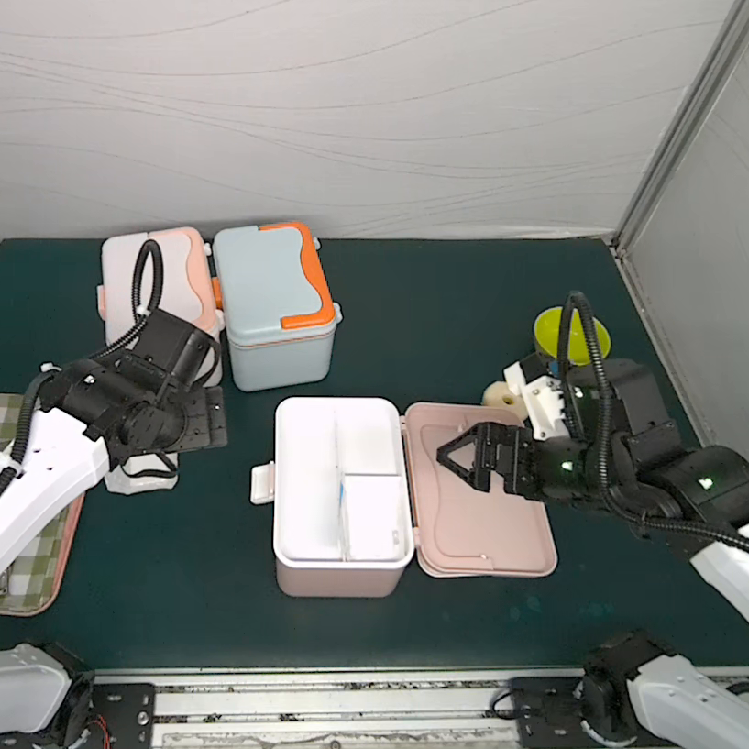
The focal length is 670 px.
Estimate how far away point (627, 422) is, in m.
0.55
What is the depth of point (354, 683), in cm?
78.8
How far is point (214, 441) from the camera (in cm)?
72.4
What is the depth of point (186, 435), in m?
0.71
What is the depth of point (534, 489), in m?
0.65
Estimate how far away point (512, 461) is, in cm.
64.1
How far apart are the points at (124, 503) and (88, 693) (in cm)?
28.1
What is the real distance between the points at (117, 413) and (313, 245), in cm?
57.5
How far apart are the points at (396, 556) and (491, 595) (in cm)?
17.7
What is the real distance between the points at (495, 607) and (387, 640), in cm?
14.2
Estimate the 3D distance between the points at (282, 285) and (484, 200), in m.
0.46
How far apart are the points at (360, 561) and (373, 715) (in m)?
0.18
